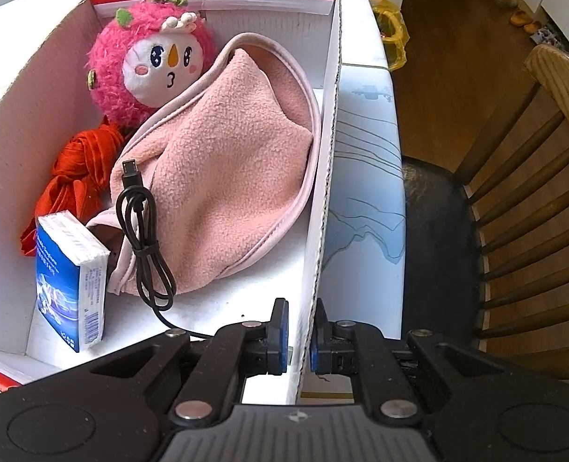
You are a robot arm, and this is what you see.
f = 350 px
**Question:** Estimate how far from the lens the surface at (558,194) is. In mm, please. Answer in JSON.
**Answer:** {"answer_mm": 1028}

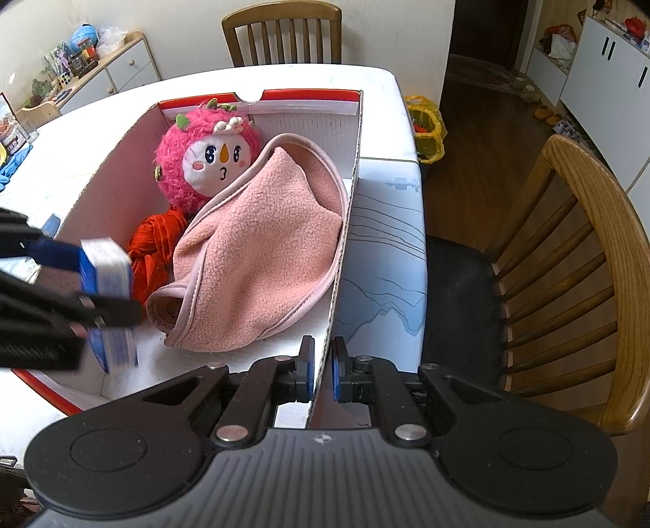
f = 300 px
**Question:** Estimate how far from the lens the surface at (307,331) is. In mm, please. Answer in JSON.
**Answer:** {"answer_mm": 222}

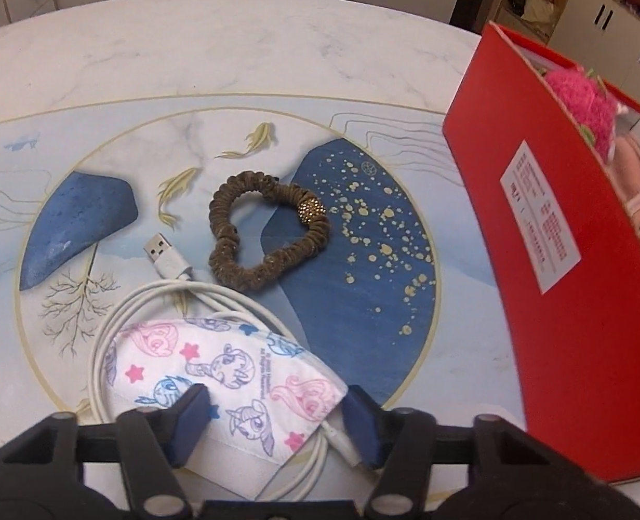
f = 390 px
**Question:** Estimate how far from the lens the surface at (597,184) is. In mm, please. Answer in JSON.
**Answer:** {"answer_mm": 134}

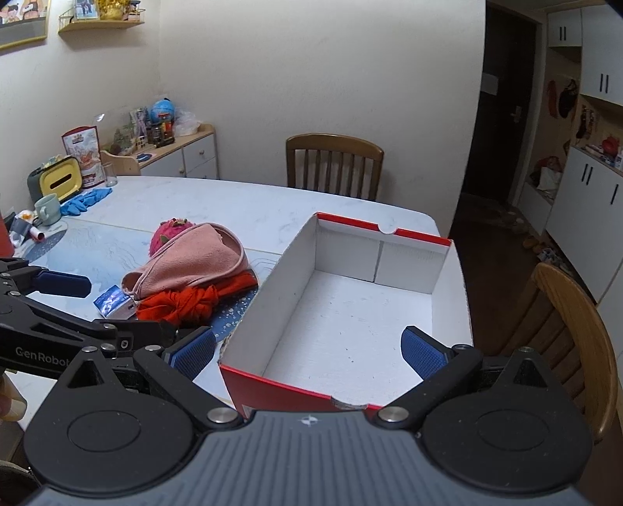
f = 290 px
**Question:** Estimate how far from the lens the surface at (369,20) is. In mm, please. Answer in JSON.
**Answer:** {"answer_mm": 913}

